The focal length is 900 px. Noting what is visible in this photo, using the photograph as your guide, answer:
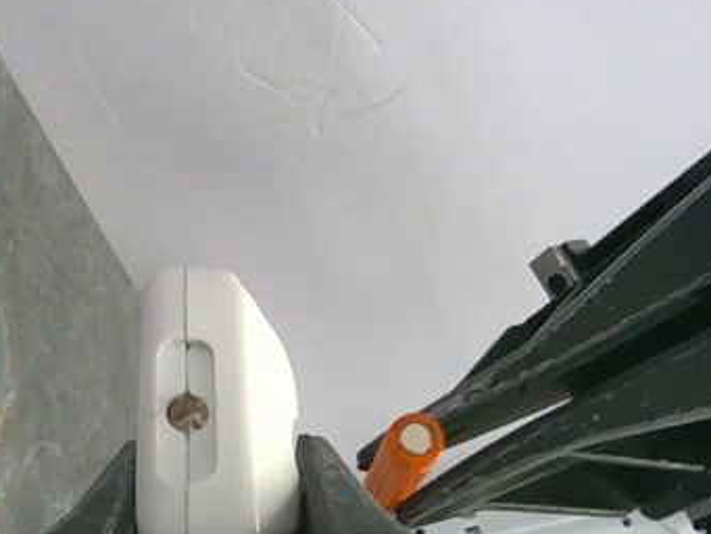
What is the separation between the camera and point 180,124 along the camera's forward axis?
0.713m

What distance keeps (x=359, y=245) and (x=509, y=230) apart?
0.124 metres

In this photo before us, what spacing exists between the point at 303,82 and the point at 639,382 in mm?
552

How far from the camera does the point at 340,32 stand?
2.266 feet

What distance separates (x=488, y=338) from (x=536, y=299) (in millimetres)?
54

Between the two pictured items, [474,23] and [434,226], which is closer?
[474,23]

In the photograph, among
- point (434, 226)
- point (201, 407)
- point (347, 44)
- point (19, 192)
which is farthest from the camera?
point (434, 226)

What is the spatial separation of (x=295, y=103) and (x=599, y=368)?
54.8cm

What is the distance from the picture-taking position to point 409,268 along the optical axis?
0.784m

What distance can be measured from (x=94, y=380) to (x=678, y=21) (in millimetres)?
494

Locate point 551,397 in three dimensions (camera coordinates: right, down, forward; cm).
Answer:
(4.0, 2.8, 19.3)

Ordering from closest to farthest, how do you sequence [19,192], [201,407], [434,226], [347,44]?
[201,407]
[19,192]
[347,44]
[434,226]

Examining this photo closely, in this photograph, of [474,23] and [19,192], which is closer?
[19,192]

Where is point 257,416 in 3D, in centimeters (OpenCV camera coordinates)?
(-1.2, 1.9, 11.1)

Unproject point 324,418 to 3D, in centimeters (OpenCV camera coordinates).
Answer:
(-3.2, 14.5, 85.5)

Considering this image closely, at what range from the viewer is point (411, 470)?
17.0 cm

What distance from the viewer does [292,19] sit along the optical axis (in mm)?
685

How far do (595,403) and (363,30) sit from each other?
1.788 feet

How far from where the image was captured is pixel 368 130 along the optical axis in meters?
0.727

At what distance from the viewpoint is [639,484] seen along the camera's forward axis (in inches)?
8.85

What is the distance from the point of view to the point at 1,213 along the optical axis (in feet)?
1.831

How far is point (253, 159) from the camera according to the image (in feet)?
2.399

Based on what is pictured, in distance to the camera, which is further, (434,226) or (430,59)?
(434,226)
